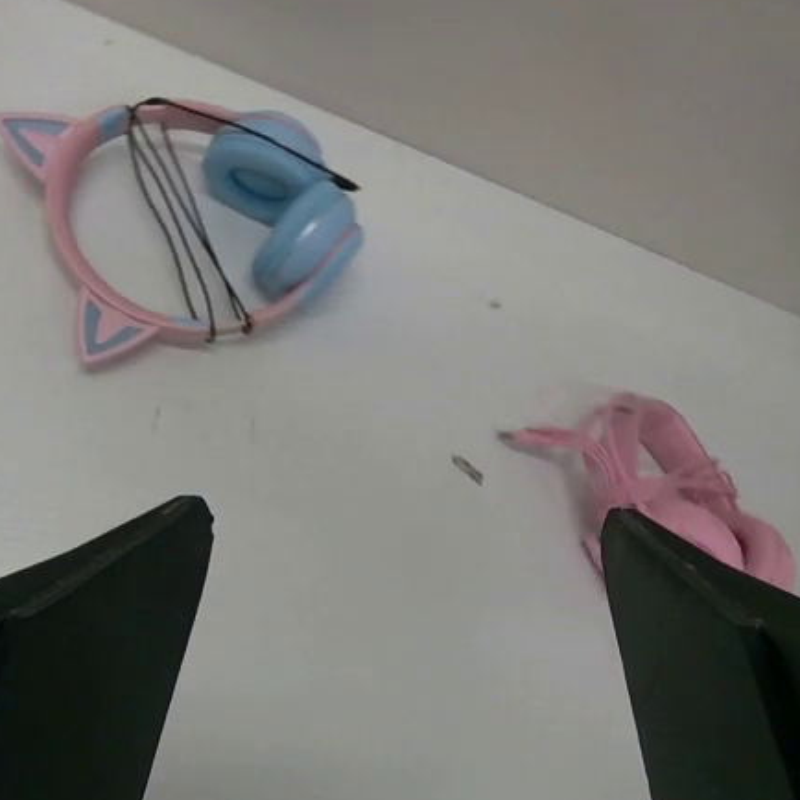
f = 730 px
Question: fingertips to the pink headband @ x=52, y=144, forward component along the gripper's axis only in centimeters? Reply in plain English.
Answer: Around 35.5 cm forward.

Question: On which side, left or right, of the fingers is the pink headband @ x=52, y=144? Reply in plain English.
Answer: Left, no doubt.

